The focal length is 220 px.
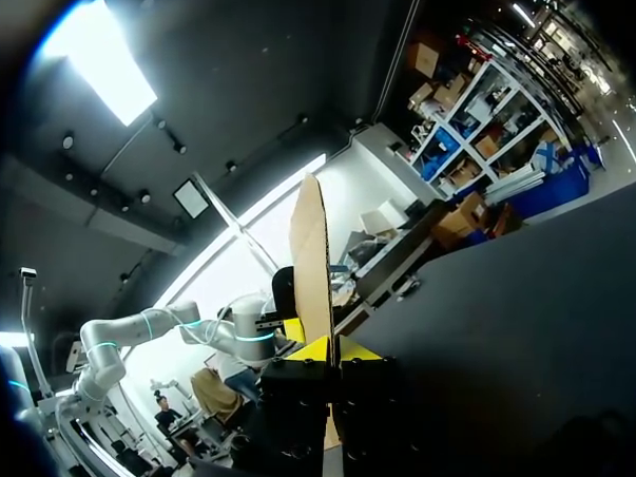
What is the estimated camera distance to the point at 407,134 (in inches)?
137.54

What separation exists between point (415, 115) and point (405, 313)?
146.27 inches

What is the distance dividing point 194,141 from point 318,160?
75.34 inches

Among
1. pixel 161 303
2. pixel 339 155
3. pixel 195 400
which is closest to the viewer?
pixel 195 400

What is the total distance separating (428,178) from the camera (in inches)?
124.77

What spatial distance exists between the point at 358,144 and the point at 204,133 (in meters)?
2.579

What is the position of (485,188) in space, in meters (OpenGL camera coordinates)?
(2.130, 0.687, -2.203)

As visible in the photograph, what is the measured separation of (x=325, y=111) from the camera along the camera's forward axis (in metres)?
3.644

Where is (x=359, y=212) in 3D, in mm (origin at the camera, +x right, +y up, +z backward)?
(669, 425, -3576)

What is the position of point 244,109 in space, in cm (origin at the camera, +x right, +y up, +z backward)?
(-97.0, 168.3, -241.8)

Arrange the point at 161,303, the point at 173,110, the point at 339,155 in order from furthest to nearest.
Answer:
the point at 339,155, the point at 161,303, the point at 173,110

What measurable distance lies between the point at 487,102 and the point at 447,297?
2487 millimetres

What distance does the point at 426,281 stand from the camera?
0.591 m

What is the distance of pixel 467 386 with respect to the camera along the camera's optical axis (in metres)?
0.161

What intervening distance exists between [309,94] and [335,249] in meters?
2.517

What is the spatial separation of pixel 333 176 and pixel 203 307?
3095 millimetres

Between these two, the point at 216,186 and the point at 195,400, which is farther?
the point at 216,186

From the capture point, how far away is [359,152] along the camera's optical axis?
3.831m

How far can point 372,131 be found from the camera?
3707mm

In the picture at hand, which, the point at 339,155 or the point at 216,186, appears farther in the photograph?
the point at 339,155

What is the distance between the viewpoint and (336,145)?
145.72 inches

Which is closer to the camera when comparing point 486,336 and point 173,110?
point 486,336

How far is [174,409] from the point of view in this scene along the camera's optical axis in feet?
7.109
